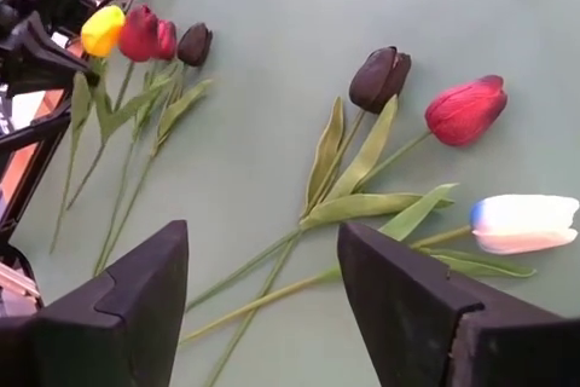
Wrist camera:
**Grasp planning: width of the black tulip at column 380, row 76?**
I'd put it at 1.2 inches.

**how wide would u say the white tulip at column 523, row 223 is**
1.2 inches wide.

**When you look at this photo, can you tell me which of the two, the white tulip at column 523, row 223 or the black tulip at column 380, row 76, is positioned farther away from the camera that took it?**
The black tulip is deeper.

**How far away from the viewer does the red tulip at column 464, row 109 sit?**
I'd estimate 9.1 inches.

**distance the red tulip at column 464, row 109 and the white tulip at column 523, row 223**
I'd say 2.8 inches.

